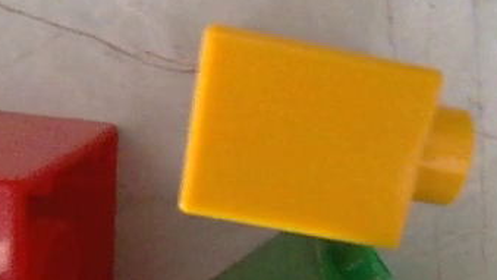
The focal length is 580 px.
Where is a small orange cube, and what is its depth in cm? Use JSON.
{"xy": [310, 137], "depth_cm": 4.6}
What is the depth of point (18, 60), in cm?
7.4
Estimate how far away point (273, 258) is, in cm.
7.5
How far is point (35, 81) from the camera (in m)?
0.07
